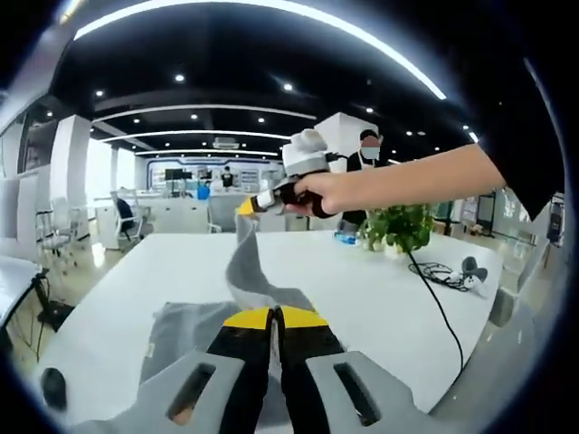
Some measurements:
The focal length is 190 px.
depth to the point at x=258, y=56 ... 6.4ft
camera range to the point at x=346, y=65 ... 6.6ft
Euclidean the point at x=145, y=343–the point at x=223, y=170 ... 19.5ft
est. distance the point at x=299, y=359 to the point at x=258, y=56 ... 10.0ft
sensor-to-point at x=357, y=89 distance ... 8.4ft
the point at x=145, y=343 camera distance ... 0.8ft
